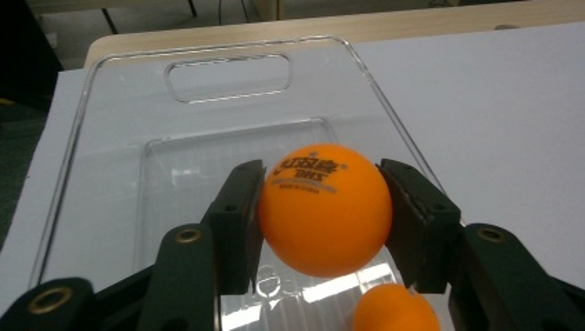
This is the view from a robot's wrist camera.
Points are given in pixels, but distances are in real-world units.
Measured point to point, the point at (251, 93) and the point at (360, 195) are 0.233 m apart.
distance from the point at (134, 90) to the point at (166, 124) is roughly 0.047 m
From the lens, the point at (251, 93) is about 0.282 m away.
